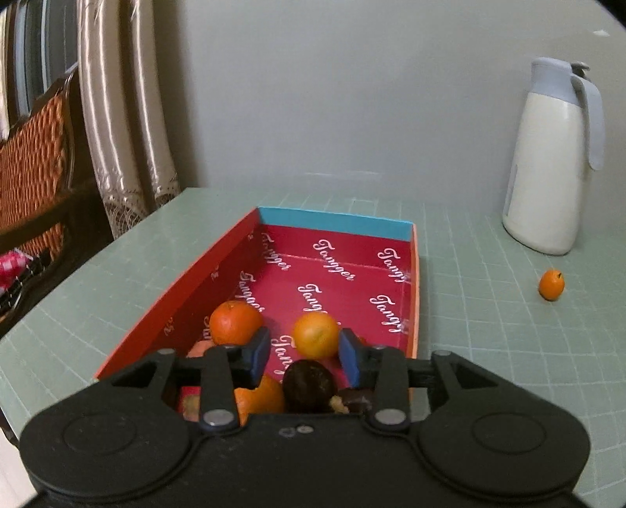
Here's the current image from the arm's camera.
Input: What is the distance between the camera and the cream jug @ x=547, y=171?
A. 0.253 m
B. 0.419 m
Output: A
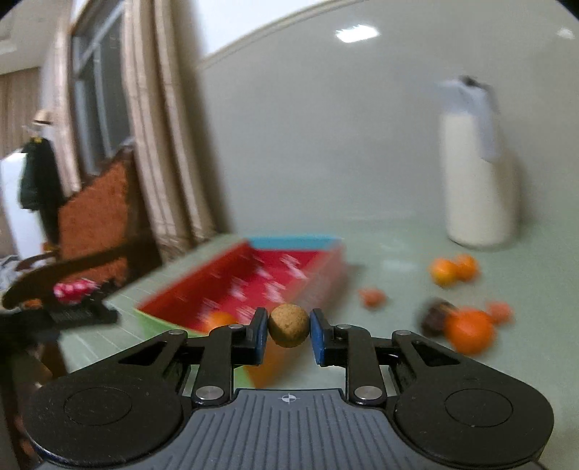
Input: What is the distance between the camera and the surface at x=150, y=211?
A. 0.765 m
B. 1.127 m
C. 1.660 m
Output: A
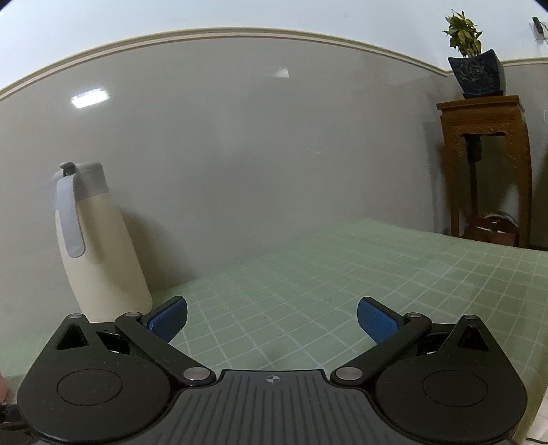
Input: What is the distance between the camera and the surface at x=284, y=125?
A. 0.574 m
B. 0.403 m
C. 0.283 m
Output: A
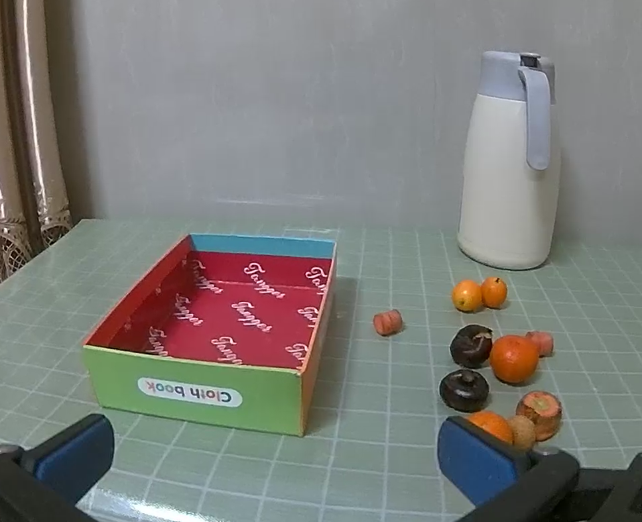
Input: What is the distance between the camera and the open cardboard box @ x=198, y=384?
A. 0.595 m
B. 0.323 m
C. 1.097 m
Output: B
